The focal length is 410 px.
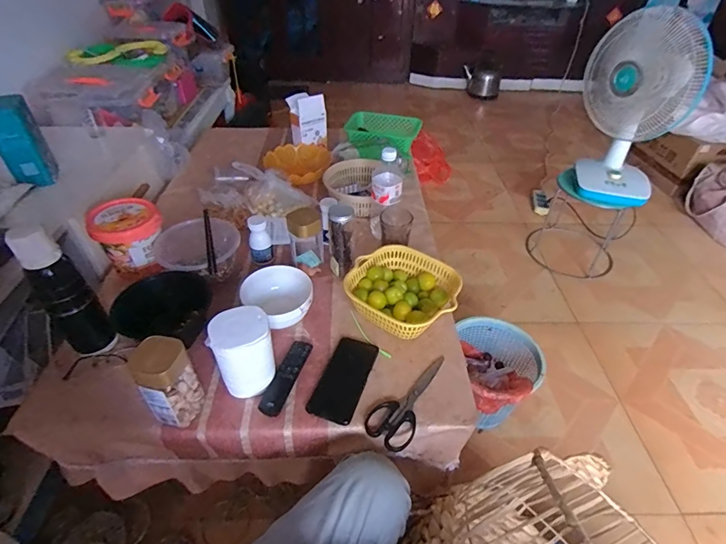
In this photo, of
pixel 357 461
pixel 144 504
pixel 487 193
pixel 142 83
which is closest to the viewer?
pixel 357 461

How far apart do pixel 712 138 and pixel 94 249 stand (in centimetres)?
241.9

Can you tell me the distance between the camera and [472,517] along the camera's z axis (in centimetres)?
51.9

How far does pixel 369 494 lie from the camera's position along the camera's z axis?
53.1cm

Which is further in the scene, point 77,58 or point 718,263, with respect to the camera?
point 718,263

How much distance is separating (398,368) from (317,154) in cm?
78.9

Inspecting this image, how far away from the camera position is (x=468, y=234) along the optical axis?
1713 mm

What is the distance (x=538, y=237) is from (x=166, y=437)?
4.936 ft

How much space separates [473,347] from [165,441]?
80.0 centimetres

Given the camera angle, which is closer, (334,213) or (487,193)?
(334,213)

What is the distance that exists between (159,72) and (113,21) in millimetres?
420

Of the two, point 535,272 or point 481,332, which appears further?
point 535,272

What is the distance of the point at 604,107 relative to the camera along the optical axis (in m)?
1.256

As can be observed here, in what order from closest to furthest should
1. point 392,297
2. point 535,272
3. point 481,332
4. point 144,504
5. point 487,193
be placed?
point 392,297
point 144,504
point 481,332
point 535,272
point 487,193

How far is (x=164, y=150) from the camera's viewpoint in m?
1.107

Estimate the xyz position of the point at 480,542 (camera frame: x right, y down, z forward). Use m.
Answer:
(0.220, 0.506, 0.764)

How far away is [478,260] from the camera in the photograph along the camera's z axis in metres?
1.600

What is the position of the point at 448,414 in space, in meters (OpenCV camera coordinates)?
(0.137, 0.230, 0.657)

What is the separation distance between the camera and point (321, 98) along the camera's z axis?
4.013 ft

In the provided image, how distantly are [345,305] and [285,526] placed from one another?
41.4cm

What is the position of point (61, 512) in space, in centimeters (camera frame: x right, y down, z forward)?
(-64.8, 51.8, 87.8)

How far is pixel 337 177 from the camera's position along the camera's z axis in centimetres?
112.9

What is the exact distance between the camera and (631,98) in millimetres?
1233
